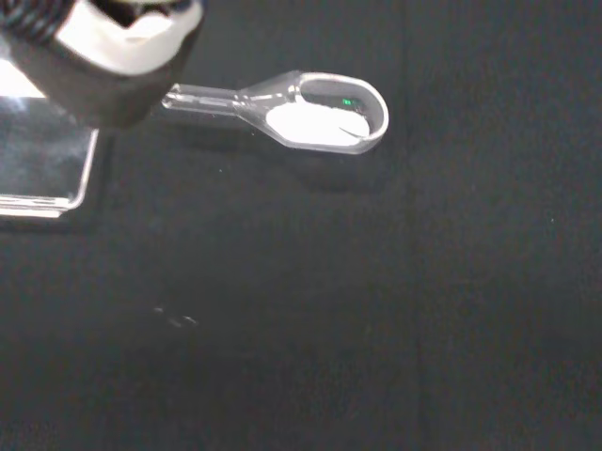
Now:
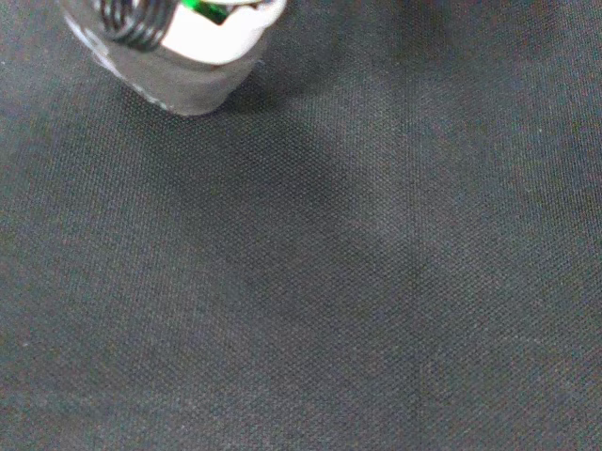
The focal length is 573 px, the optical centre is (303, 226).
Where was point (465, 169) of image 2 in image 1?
[439, 204]
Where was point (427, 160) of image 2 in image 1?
[422, 200]
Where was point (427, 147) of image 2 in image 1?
[421, 195]
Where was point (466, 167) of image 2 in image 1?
[440, 203]
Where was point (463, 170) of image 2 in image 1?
[438, 205]
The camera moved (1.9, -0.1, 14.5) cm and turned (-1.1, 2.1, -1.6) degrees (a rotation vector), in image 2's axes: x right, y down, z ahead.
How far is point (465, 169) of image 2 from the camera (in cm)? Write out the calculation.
Match in image 1: (439, 204)
Lens distortion: small
With the camera's turn undone = (439, 204) rotated by (1.1, -2.1, 1.6) degrees = (418, 197)
Shift in x = 418 − 465 = -47 px
Pixels from centre = 418 − 303 = 115 px
Depth = (focal length × move right − pixels from centre × move ahead) / shift = (573 × 1.9 − 115 × 14.5) / (-47) = (1088.7 − 1667.5) / (-47) = -578.8 / (-47) = 12.3 cm
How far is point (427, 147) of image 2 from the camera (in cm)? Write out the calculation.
Match in image 1: (421, 195)
Lens distortion: small
With the camera's turn undone = (421, 195) rotated by (1.1, -2.1, 1.6) degrees = (400, 187)
Shift in y = 187 − 147 = 40 px
Pixels from centre = 187 − 226 = -39 px
Depth = (focal length × move down − pixels from centre × move ahead) / shift = (573 × (-0.1) − (-39) × 14.5) / 40 = (-57.3 − (-565.5)) / 40 = 508.2 / 40 = 12.7 cm
